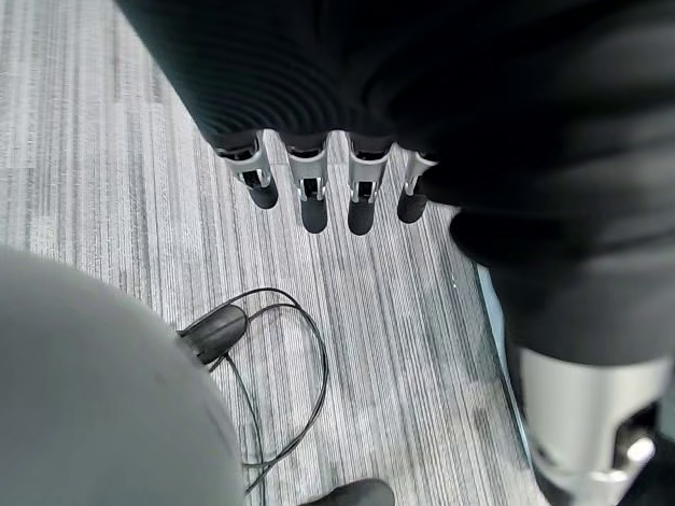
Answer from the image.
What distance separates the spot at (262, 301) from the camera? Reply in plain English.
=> Roughly 55.4 centimetres from the viewpoint.
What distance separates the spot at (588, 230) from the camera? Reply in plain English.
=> Somewhere near 6.1 centimetres.
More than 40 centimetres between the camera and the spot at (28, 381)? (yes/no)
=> No.
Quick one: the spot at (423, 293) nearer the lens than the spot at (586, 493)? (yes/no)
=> No.
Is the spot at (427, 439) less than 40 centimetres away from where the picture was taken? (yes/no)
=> No.
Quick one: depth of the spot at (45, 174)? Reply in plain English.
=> About 53.7 centimetres from the camera.
